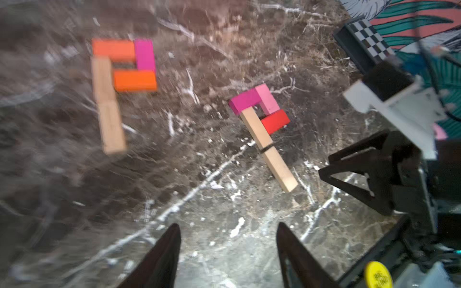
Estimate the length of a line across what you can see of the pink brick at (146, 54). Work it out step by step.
True span ≈ 2.9 cm
Edge pixels: (136, 56), (153, 54)
Span in pixels = √((153 - 136)² + (56 - 54)²) = 17 px
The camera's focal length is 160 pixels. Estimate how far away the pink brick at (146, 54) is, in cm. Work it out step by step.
Depth = focal length × true span / span in pixels = 160 × 2.9 / 17 = 27.3 cm
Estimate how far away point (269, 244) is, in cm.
25.3
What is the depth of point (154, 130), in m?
0.259
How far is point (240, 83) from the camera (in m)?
0.337
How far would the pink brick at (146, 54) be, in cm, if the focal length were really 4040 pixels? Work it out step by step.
Depth = focal length × true span / span in pixels = 4040 × 2.9 / 17 = 689.2 cm
